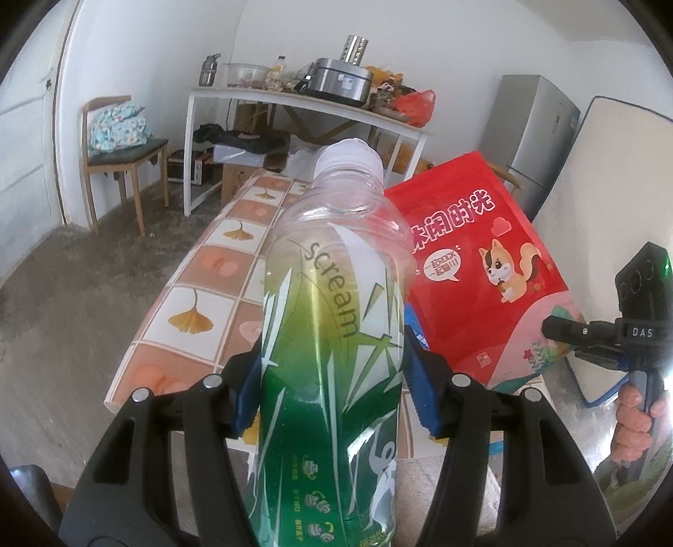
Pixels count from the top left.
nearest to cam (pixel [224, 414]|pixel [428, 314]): pixel [224, 414]
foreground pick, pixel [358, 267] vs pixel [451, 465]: pixel [451, 465]
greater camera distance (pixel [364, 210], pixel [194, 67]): pixel [194, 67]
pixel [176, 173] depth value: 149.6 cm
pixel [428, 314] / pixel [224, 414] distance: 17.6 cm
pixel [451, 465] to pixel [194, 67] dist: 225.7 cm
